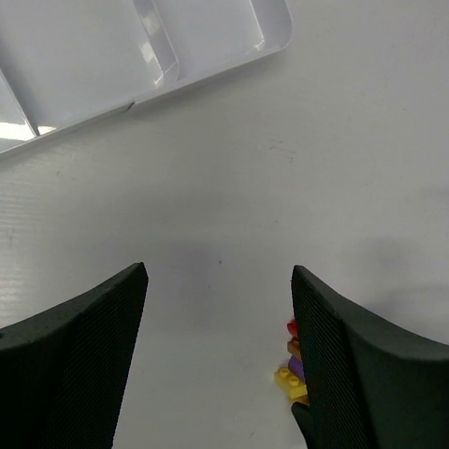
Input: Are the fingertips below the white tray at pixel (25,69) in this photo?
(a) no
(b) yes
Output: b
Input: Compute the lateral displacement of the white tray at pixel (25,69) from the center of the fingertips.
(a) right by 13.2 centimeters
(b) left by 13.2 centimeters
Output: b
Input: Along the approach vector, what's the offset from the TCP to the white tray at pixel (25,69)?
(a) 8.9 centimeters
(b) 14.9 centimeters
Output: b
